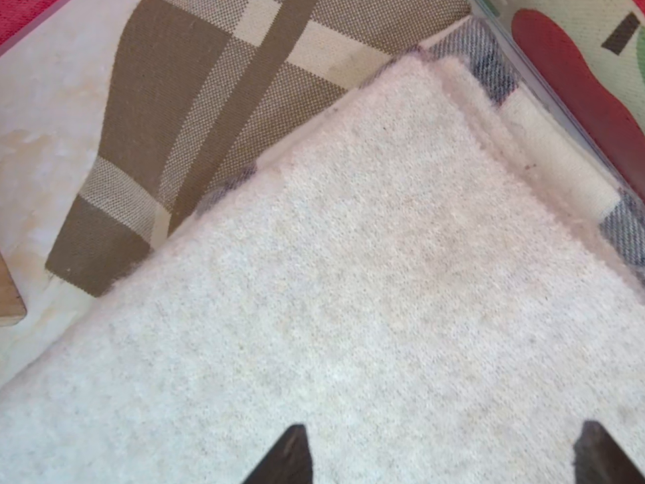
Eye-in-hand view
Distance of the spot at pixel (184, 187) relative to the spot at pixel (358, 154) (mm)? 156
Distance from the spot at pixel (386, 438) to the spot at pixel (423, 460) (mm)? 19
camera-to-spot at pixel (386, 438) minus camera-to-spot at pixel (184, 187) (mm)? -113
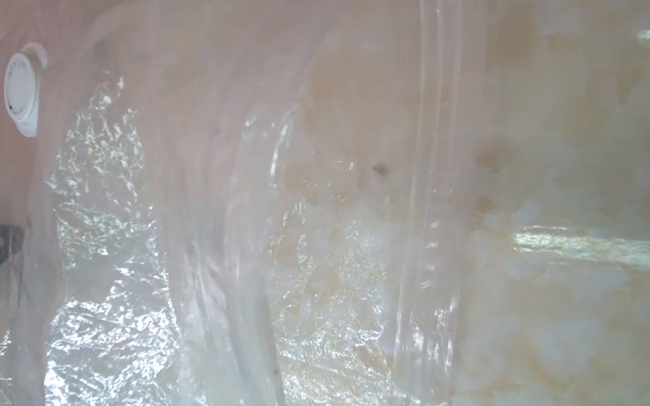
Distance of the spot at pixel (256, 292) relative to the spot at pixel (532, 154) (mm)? 163
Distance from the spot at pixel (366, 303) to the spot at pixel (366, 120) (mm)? 93
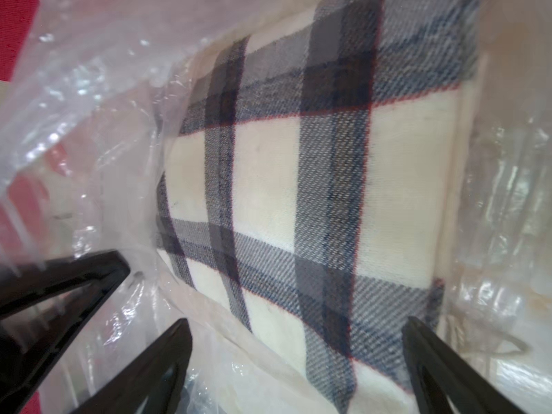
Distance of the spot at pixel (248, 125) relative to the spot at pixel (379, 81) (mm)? 102
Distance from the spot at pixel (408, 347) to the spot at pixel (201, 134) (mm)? 223
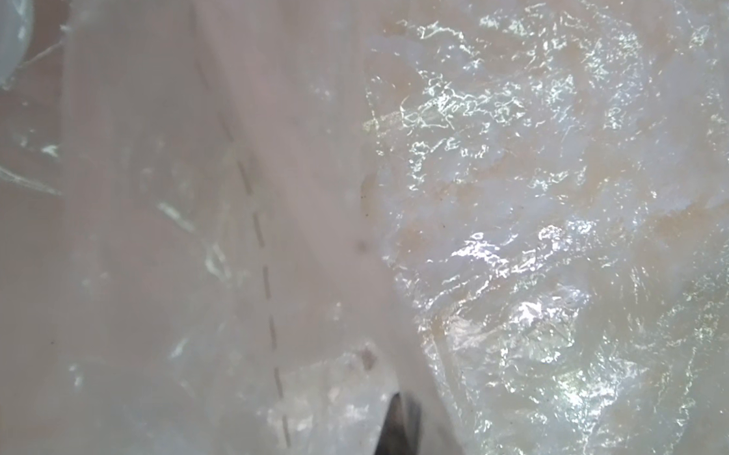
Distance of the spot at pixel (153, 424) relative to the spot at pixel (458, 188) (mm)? 137
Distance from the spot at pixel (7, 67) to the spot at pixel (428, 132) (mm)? 135
